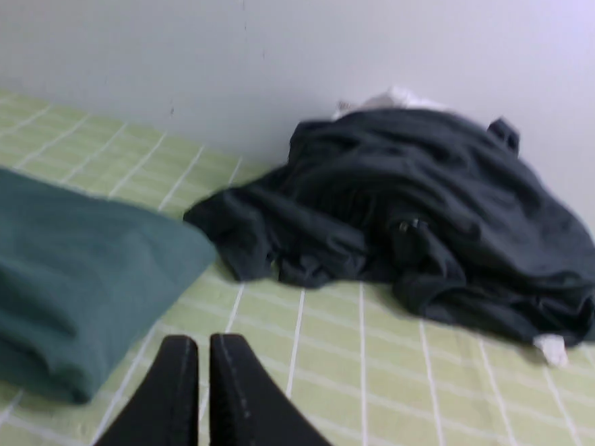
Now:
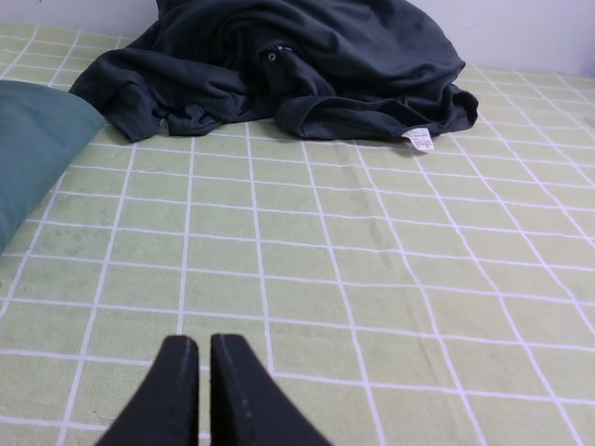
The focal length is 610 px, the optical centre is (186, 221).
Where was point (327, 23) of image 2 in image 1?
[471, 208]
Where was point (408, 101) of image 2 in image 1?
[543, 303]
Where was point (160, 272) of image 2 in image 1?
out of view
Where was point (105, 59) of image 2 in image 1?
[230, 193]
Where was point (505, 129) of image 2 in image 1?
out of view
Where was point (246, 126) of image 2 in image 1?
[361, 289]
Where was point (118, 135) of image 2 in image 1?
[226, 271]
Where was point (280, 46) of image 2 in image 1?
[416, 219]
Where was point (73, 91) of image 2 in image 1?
[191, 217]
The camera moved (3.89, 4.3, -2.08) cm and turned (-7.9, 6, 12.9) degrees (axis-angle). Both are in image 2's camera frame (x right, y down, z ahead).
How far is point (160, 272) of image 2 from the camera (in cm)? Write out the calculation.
Match in image 1: out of view, so can't triangulate
Depth ≈ 36.3 cm
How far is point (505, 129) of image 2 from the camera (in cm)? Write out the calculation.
Match in image 1: out of view, so can't triangulate
Depth ≈ 57.8 cm
